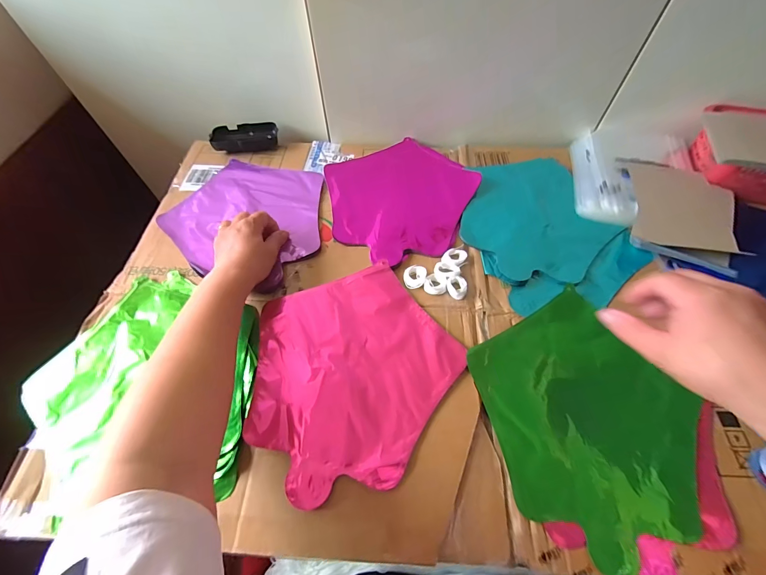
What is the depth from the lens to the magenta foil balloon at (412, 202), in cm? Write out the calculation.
Edge pixels: (325, 182), (481, 182)
Physical size parallel to the image plane ≈ 23.6 cm
Apparent size = 481 - 325 = 156 px
Focal length ≈ 340 px
Distance from the camera = focal length × physical size / apparent size = 340 × 23.6 / 156 = 51.4 cm
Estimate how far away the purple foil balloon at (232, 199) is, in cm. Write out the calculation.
Edge pixels: (156, 223), (318, 223)
Physical size parallel to the image plane ≈ 24.1 cm
Apparent size = 318 - 156 = 162 px
Distance from the camera = focal length × physical size / apparent size = 340 × 24.1 / 162 = 50.6 cm
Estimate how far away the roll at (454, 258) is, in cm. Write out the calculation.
Edge pixels: (441, 257), (468, 257)
Physical size parallel to the image plane ≈ 3.5 cm
Apparent size = 468 - 441 = 27 px
Distance from the camera = focal length × physical size / apparent size = 340 × 3.5 / 27 = 44.1 cm
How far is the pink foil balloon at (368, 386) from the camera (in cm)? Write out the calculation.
Edge pixels: (381, 263), (381, 491)
Physical size parallel to the image plane ≈ 25.4 cm
Apparent size = 491 - 263 = 228 px
Distance from the camera = focal length × physical size / apparent size = 340 × 25.4 / 228 = 37.9 cm
